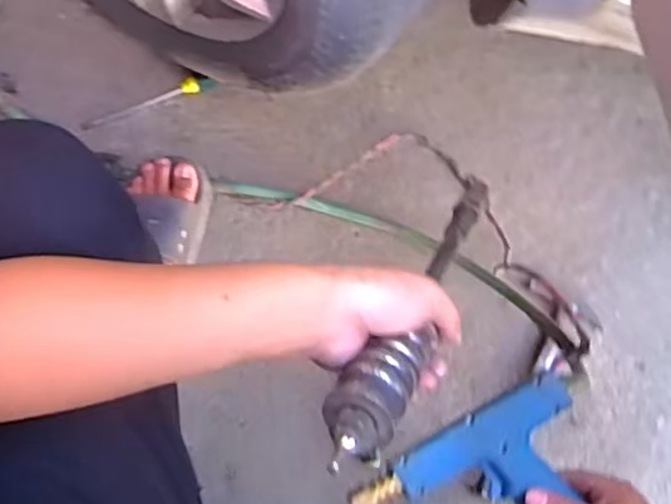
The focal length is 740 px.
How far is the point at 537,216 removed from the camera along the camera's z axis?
109.0cm

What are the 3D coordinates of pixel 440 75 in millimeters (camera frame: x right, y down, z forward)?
(143, -246, 1080)

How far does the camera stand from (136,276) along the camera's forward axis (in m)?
0.415

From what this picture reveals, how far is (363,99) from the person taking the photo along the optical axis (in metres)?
1.050

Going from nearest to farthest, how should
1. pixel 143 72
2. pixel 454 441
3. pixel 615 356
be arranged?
1. pixel 454 441
2. pixel 143 72
3. pixel 615 356

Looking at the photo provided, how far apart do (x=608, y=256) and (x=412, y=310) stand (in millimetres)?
703

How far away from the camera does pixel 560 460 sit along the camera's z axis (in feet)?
3.443

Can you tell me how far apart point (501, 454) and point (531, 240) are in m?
0.488

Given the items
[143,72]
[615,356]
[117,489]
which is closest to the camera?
[117,489]

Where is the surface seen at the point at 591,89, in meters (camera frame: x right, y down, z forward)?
(0.358, -0.230, 1.123)

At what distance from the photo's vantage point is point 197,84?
981 millimetres

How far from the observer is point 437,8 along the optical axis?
41.90 inches

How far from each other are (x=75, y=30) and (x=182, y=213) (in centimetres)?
29.3

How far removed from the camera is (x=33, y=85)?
93.5 centimetres

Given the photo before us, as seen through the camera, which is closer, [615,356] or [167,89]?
[167,89]

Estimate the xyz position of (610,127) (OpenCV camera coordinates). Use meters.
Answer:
(0.386, -0.176, 1.125)

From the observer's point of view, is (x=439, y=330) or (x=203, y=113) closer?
(x=439, y=330)

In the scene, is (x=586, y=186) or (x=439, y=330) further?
(x=586, y=186)

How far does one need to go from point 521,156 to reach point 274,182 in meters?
0.357

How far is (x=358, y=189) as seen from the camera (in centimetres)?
101.7

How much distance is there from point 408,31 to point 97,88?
16.85 inches

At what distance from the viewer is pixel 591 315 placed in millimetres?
1084

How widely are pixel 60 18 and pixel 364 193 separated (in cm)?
46.2
